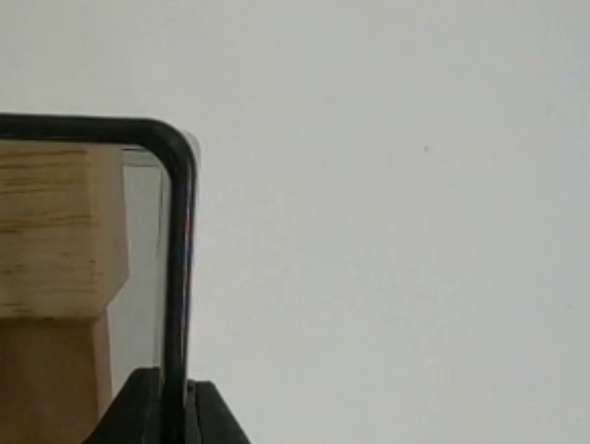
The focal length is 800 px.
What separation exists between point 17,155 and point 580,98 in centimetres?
38.2

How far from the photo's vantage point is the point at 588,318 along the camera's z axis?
468 millimetres

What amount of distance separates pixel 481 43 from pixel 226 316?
0.593ft

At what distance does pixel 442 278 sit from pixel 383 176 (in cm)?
6.2

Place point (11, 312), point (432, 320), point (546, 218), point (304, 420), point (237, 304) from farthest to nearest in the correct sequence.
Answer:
1. point (546, 218)
2. point (432, 320)
3. point (304, 420)
4. point (237, 304)
5. point (11, 312)

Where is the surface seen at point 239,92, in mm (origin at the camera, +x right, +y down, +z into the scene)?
(-20, -45, 286)

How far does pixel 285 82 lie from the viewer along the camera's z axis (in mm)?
302

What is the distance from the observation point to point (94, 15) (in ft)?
0.805

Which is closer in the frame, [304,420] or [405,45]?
[304,420]

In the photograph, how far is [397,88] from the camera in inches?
13.56

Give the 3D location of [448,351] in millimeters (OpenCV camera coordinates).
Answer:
(70, 61, 383)

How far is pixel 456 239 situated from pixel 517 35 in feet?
0.334

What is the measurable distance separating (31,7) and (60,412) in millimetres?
144

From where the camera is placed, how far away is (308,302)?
318 mm

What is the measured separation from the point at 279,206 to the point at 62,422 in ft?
0.594

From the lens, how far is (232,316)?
0.958 ft

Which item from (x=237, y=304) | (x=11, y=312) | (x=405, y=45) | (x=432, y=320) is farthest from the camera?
(x=432, y=320)

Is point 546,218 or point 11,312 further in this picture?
point 546,218

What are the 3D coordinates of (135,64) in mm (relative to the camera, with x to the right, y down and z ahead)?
(-52, -51, 256)

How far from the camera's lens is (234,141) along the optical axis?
28.7 centimetres

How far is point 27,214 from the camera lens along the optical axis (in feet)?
0.371

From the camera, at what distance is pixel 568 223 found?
1.456ft

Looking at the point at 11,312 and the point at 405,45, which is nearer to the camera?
the point at 11,312
